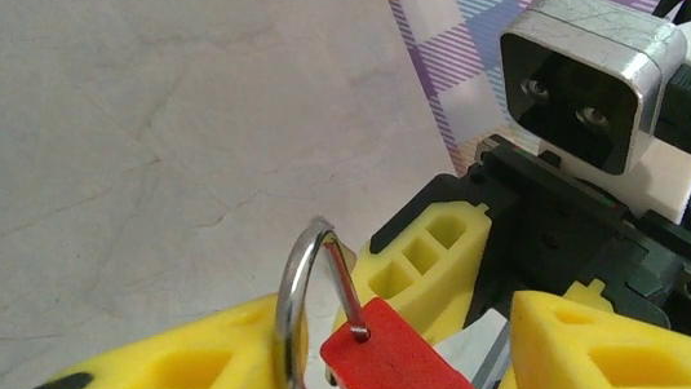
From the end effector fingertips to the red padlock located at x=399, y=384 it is 34 mm.
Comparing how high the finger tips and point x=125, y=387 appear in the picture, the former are higher.
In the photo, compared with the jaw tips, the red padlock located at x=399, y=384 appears lower.
